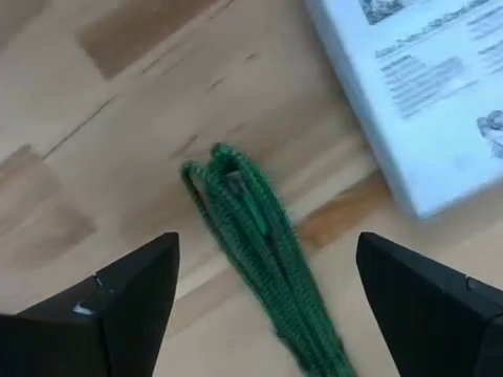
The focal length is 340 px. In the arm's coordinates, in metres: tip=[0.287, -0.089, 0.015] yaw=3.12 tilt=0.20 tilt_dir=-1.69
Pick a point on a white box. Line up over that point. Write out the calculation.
White box: at (458, 67)
Going straight down, the gripper lands at: (270, 229)
Offset right in the picture ≈ 0.064 m
Offset up in the picture ≈ 0.060 m
Picture right, in the arm's axes = (cos(yaw), sin(yaw)) = (cos(3.12), sin(3.12)) = (-1.000, 0.022)
Picture up, in the arm's axes = (-sin(yaw), cos(yaw)) = (-0.022, -1.000)
Move = offset right × picture right + offset up × picture up = 0.064 × (-1.000, 0.022) + 0.060 × (-0.022, -1.000) = (-0.065, -0.059) m
Goal = tip + move = (0.287, -0.089) + (-0.065, -0.059) = (0.222, -0.148) m
Length of the move = √((-0.065)² + (-0.059)²) = 0.088 m
Lined up before moving (within 0.02 m)? 0.088 ≥ 0.02, so no
